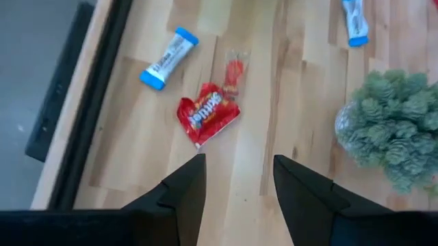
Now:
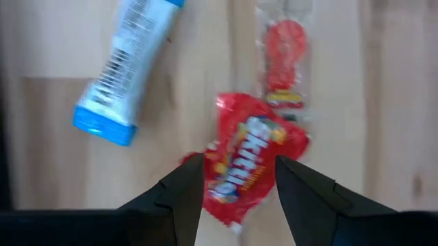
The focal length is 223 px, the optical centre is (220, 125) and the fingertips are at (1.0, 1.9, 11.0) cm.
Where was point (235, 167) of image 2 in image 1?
[203, 108]
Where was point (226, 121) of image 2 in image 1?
[203, 91]
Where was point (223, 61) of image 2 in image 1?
[207, 69]
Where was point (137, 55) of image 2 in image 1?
[174, 56]
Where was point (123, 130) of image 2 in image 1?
[160, 83]
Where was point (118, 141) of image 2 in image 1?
[156, 87]
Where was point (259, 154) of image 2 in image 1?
[214, 106]
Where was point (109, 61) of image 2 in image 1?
[163, 56]
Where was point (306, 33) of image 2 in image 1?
[244, 67]
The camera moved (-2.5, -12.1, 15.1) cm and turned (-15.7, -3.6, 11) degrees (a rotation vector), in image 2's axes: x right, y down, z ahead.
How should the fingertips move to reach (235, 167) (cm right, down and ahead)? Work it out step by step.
In image 1: (203, 108)
Lens distortion: small
With the camera's turn undone = (203, 108) rotated by (15.7, 3.6, -11) degrees = (207, 47)
Disparity in y = 47 - 167 = -120 px
Pixels from centre = 47 - 125 = -78 px
Depth = (focal length · move down - pixels from centre · move ahead) / disparity = (223 · (-12.1) - (-78) · 15.1) / (-120) = (-2698.3 - (-1177.8)) / (-120) = -1520.5 / (-120) = 12.7 cm
Right of the camera = (x - centre x) · depth / focal length = (235 - 220) · 12.7 / 223 = 0.9 cm
Down from the camera = (y - centre y) · depth / focal length = (167 - 125) · 12.7 / 223 = 2.4 cm
Offset = (right, down, depth) - fingertips = (0.9, 2.4, 12.7) - (1.0, 1.9, 11.0) = (-0.1, 0.5, 1.7) cm
Would the fingertips close on that exact spot? maybe
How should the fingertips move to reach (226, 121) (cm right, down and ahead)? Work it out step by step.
In image 1: (203, 91)
Lens distortion: small
With the camera's turn undone = (203, 91) rotated by (15.7, 3.6, -11) degrees = (203, 28)
Disparity in y = 28 - 121 = -93 px
Pixels from centre = 28 - 125 = -97 px
Depth = (focal length · move down - pixels from centre · move ahead) / disparity = (223 · (-12.1) - (-97) · 15.1) / (-93) = (-2698.3 - (-1464.7)) / (-93) = -1233.6 / (-93) = 13.3 cm
Right of the camera = (x - centre x) · depth / focal length = (226 - 220) · 13.3 / 223 = 0.4 cm
Down from the camera = (y - centre y) · depth / focal length = (121 - 125) · 13.3 / 223 = -0.2 cm
Offset = (right, down, depth) - fingertips = (0.4, -0.2, 13.3) - (1.0, 1.9, 11.0) = (-0.6, -2.1, 2.3) cm
Would the fingertips close on that exact spot? no
